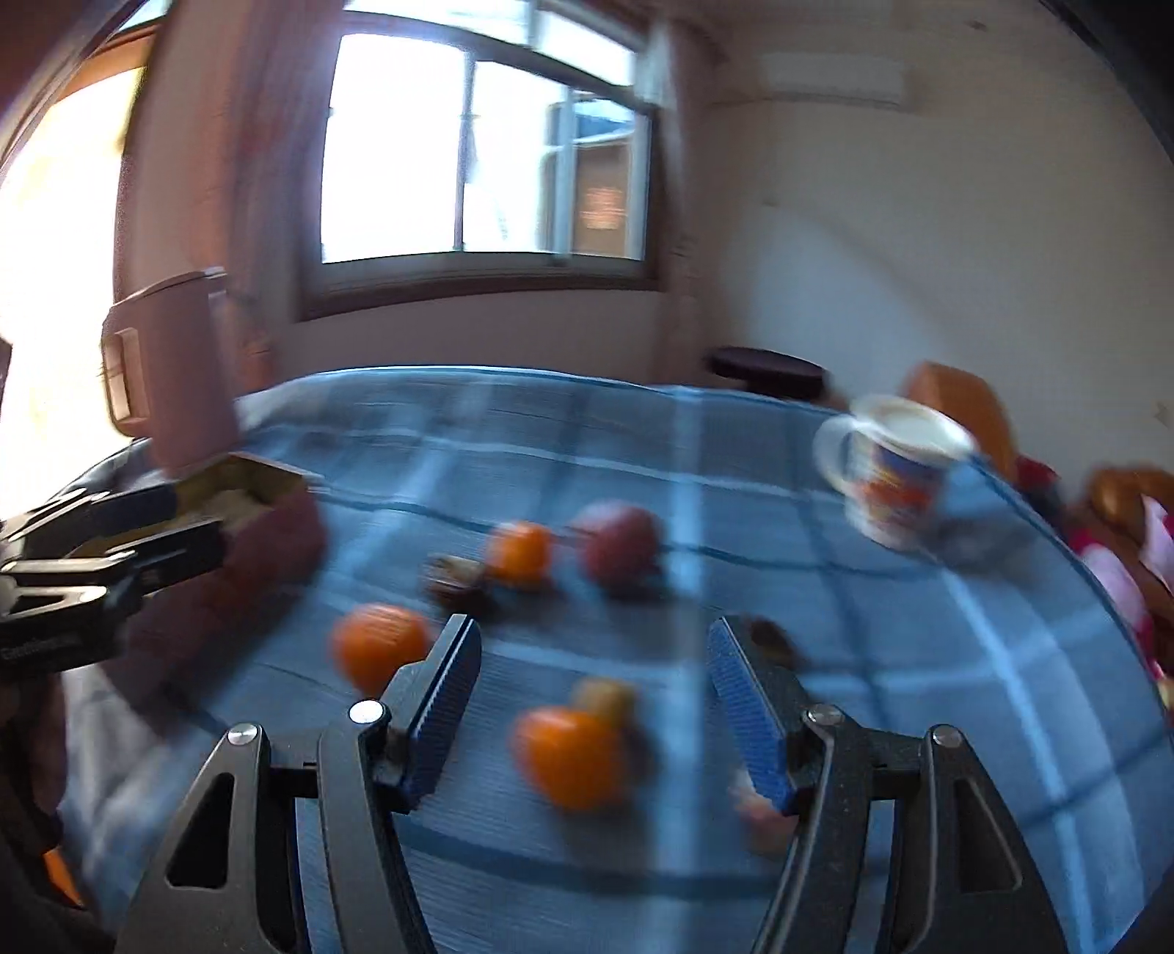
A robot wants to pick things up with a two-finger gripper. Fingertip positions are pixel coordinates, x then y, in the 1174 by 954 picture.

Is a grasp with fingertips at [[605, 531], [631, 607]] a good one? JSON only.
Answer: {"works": true}

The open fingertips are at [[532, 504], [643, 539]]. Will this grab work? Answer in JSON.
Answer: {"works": false, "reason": "slips"}

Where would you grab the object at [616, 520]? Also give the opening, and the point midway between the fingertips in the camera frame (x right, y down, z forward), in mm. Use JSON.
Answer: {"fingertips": [[566, 546], [672, 578]], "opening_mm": 64, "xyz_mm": [14, 31, 251]}

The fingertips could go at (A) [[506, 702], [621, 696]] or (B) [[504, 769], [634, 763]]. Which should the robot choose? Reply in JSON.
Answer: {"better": "B", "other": "misses"}

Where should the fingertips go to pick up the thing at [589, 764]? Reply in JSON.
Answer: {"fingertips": [[492, 768], [647, 772]]}

